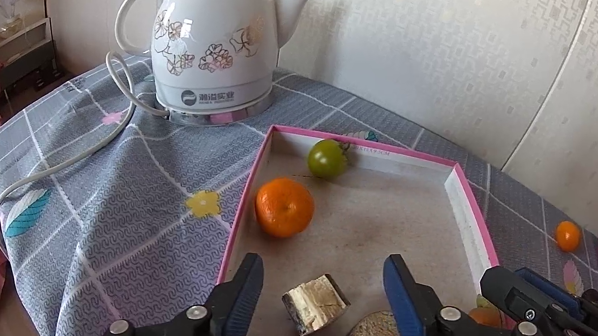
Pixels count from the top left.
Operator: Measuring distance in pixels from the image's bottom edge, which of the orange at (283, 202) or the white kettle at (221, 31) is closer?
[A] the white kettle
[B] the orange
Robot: B
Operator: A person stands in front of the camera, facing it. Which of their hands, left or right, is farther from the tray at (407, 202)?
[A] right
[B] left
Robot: A
